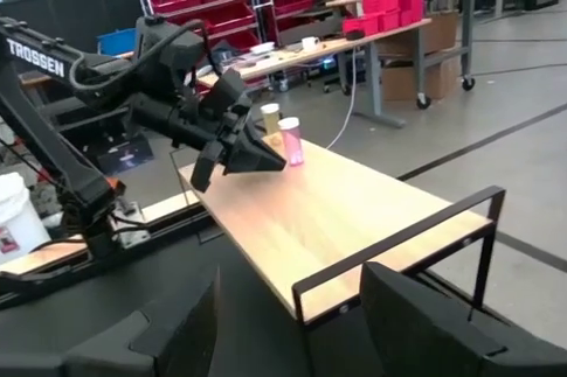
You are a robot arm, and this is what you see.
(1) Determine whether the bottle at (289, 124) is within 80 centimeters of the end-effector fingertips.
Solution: yes
